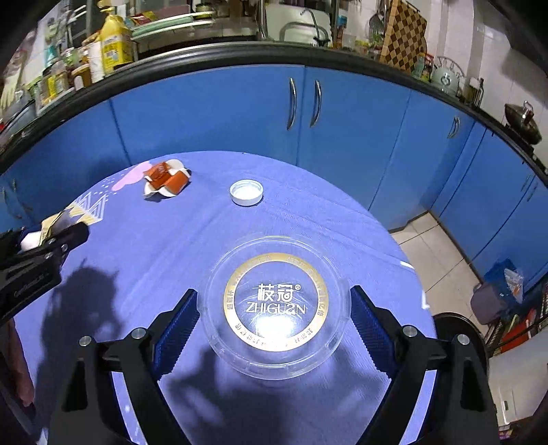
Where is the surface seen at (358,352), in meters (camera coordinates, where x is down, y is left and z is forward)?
(0.099, -0.069, 0.142)

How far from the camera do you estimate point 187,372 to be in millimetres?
126

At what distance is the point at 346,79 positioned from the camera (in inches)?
13.90

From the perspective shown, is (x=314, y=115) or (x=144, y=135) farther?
(x=314, y=115)

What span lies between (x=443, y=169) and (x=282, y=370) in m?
1.177

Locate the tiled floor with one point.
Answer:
[435, 253]

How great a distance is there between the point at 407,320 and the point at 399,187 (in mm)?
752

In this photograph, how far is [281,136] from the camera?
1.374 ft

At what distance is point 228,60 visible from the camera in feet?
0.858

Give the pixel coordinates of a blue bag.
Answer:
[500, 291]

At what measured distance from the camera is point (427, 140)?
22.73 inches

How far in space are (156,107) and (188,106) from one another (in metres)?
0.059

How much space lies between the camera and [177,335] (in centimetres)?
8.1

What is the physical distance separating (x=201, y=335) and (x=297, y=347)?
0.093 meters

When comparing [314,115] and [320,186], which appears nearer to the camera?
[320,186]

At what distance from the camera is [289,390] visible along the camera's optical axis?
12.3cm

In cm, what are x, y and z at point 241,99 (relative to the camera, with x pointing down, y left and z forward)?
(-24.2, 5.9, 32.7)

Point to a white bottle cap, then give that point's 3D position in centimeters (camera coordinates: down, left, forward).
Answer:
(246, 193), at (-4.6, 3.2, 24.7)

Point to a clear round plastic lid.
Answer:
(276, 304)

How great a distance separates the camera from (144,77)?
22.6cm

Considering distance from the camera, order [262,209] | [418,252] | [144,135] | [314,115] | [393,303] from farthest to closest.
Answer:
[418,252] > [314,115] > [144,135] > [262,209] > [393,303]
